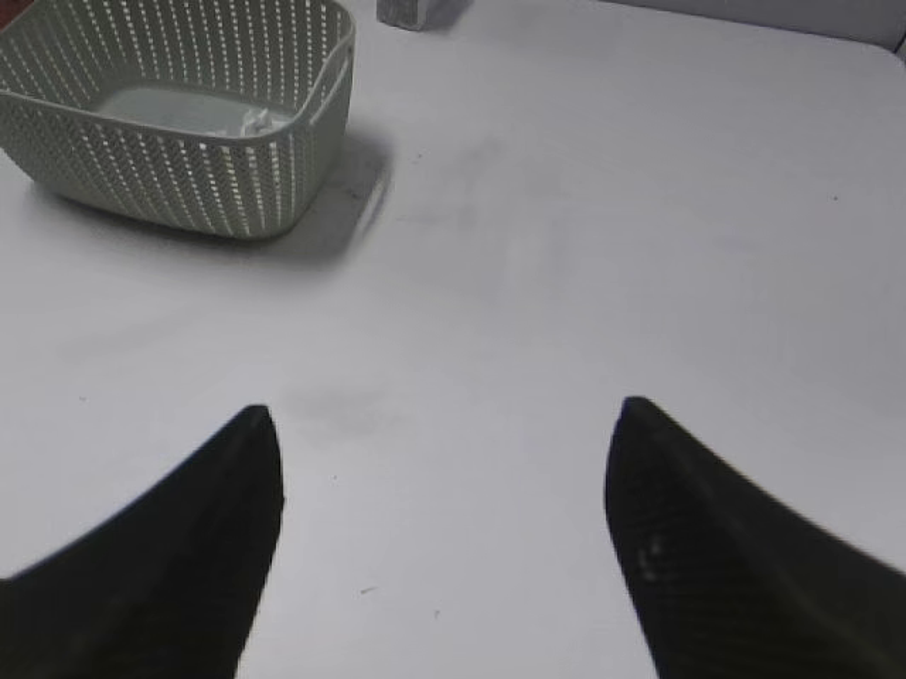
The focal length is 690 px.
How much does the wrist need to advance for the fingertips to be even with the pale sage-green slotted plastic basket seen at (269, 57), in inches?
approx. 15.8 in
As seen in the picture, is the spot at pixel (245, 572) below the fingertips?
yes
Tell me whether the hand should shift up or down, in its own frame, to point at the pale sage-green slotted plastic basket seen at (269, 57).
up
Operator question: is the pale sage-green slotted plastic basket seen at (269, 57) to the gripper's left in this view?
yes
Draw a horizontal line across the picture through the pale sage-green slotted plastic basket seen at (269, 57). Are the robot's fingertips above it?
no
